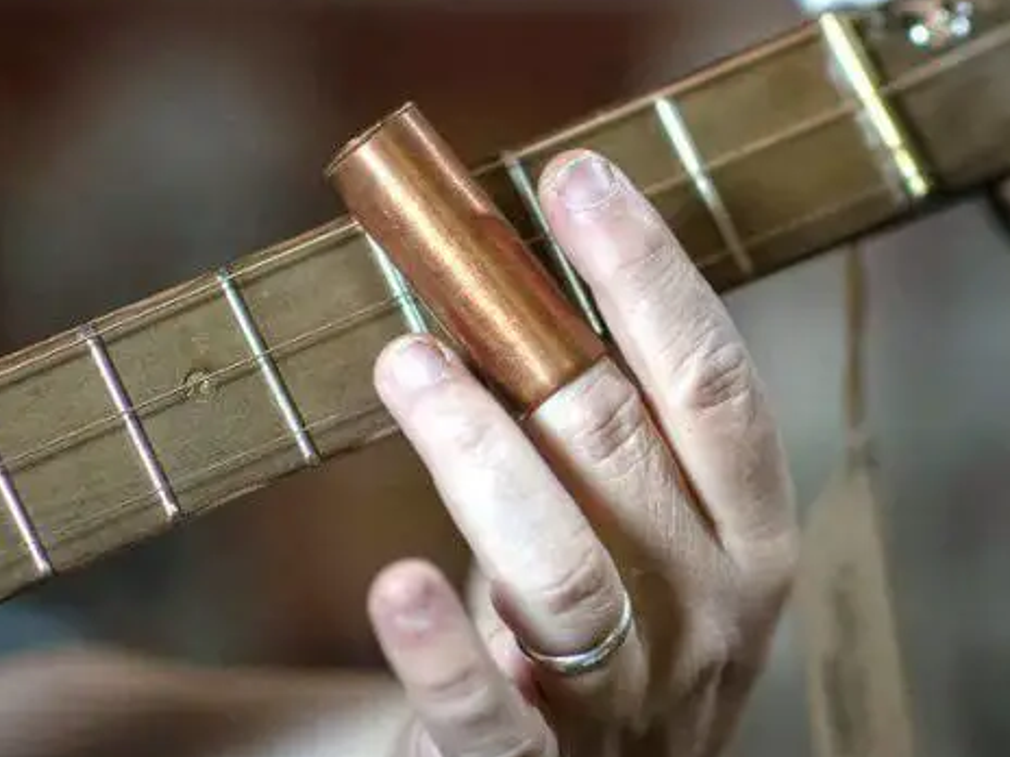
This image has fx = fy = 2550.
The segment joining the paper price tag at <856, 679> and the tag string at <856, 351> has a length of seven centimetres.
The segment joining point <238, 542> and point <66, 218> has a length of thirteen centimetres.
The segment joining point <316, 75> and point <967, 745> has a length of thirty-one centimetres.
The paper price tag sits fifty-one centimetres from the camera.
